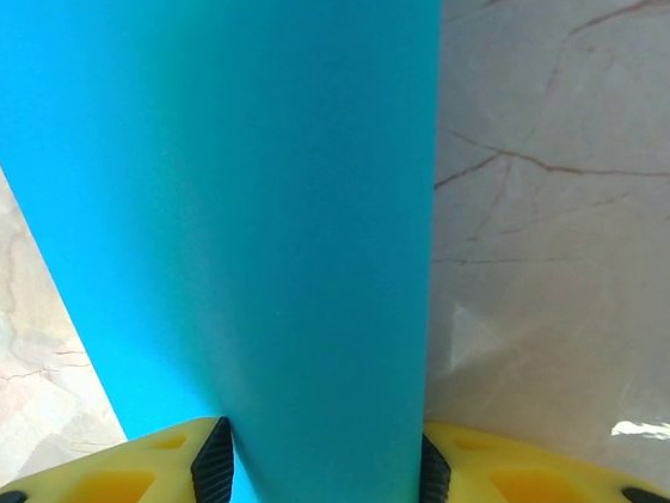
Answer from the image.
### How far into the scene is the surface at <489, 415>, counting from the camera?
81 millimetres

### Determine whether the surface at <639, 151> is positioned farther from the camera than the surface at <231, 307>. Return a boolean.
false

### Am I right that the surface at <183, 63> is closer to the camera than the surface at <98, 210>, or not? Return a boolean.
true

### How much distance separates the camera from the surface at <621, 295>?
64 millimetres

